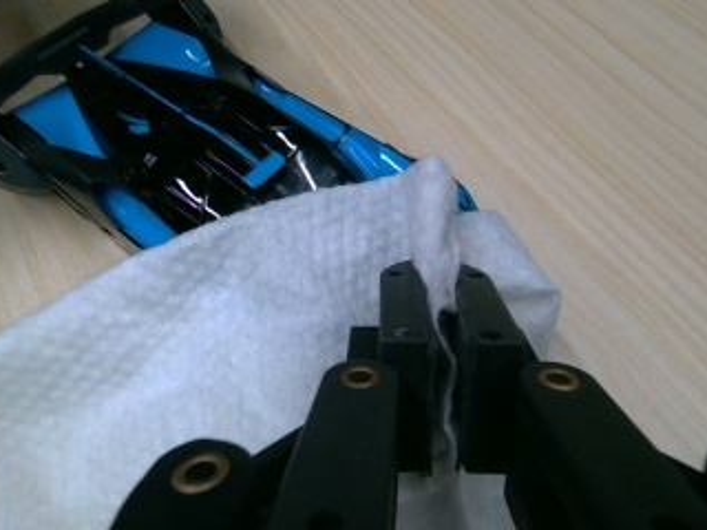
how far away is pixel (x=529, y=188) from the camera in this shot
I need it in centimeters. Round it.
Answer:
about 15 centimeters
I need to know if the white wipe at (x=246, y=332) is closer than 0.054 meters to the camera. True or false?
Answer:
false
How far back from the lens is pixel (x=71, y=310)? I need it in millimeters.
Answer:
about 97 millimeters
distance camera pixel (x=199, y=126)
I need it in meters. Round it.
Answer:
about 0.13 meters
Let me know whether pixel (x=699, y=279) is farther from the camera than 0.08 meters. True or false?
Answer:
true
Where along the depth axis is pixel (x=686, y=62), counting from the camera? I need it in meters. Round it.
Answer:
about 0.18 meters
